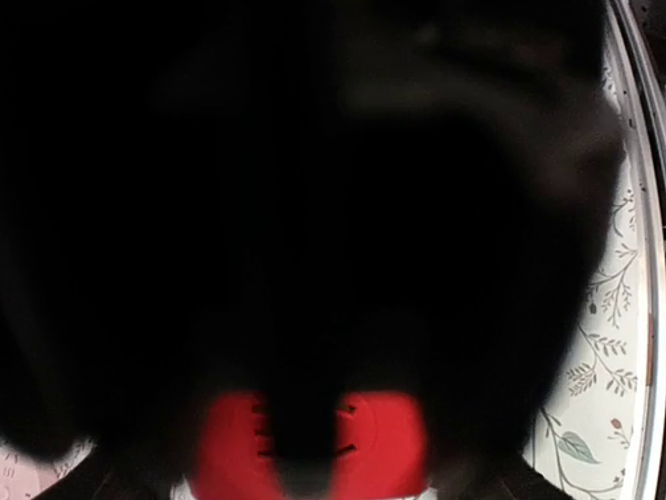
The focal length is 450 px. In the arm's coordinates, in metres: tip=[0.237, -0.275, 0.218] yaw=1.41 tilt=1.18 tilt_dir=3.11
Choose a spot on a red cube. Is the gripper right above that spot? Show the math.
Red cube: pixel (378, 454)
Going straight down, the gripper lands at: (404, 481)
Gap right in the picture ≈ 0.016 m (as if seen from straight overhead; perspective puts the point's pixel left of the landing spot)
Gap up in the picture ≈ -0.007 m (as if seen from straight overhead; perspective puts the point's pixel above the landing spot)
Picture right, in the arm's axes = (cos(yaw), sin(yaw)) = (cos(1.41), sin(1.41)) = (0.160, 0.987)
Picture up, in the arm's axes = (-sin(yaw), cos(yaw)) = (-0.987, 0.160)
Move = gap right × picture right + gap up × picture up = 0.016 × (0.160, 0.987) + (-0.007) × (-0.987, 0.160) = (0.009, 0.015) m
Goal = tip + move = (0.237, -0.275) + (0.009, 0.015) = (0.246, -0.260) m
Length of the move = √(0.009² + 0.015²) = 0.017 m
Lined up (within 0.02 m)? 0.017 < 0.02, so yes
